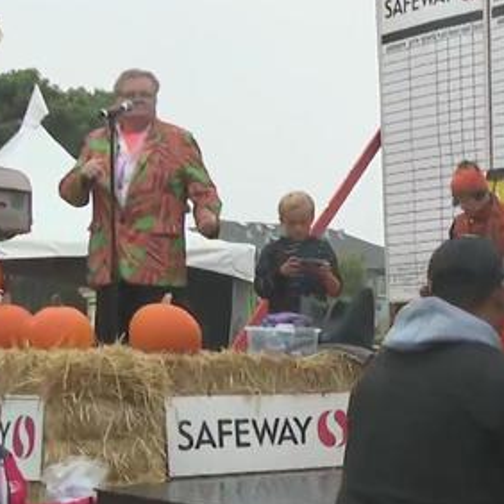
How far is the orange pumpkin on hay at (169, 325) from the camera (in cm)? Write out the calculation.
Edge pixels: (128, 329), (201, 329)
Actual size ~ 26.7 cm
Size in the image = 201 - 128 = 73 px
Focal length ~ 1430 px
Distance = focal length * actual size / size in the image = 1430 * 26.7 / 73 = 523.0 cm
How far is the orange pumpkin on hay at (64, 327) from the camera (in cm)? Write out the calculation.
Edge pixels: (26, 335), (94, 333)
Actual size ~ 25.2 cm
Size in the image = sqrt((94 - 26)**2 + (335 - 333)**2) = 68 px
Distance = focal length * actual size / size in the image = 1430 * 25.2 / 68 = 529.9 cm
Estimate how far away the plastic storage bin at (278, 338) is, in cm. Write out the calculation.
Edge pixels: (246, 338), (318, 341)
Actual size ~ 27.4 cm
Size in the image = sqrt((318 - 246)**2 + (341 - 338)**2) = 72 px
Distance = focal length * actual size / size in the image = 1430 * 27.4 / 72 = 544.2 cm
